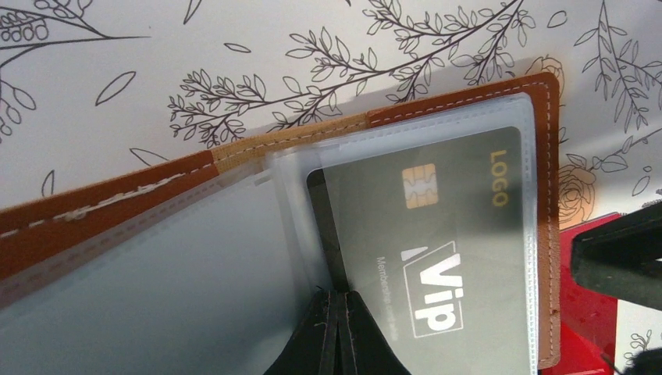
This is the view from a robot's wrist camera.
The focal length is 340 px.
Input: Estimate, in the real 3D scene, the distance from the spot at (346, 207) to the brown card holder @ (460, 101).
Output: 4.2 centimeters
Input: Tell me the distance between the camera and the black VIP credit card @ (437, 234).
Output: 9.0 centimeters
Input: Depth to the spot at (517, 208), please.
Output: 9.1 centimeters
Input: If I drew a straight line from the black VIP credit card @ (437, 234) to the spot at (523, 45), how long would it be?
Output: 6.0 centimeters
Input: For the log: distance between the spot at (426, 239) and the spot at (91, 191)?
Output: 8.1 centimeters
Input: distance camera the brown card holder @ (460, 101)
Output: 9.1 centimeters
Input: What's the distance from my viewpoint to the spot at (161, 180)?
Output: 7.8 centimeters
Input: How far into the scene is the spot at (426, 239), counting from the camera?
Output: 9.0 centimeters
